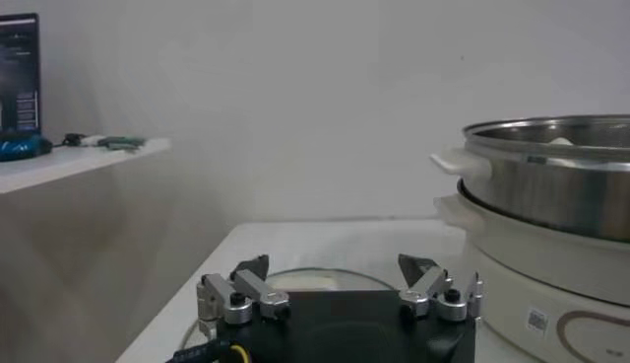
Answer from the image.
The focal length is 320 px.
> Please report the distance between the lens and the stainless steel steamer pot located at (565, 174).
260 millimetres, roughly.
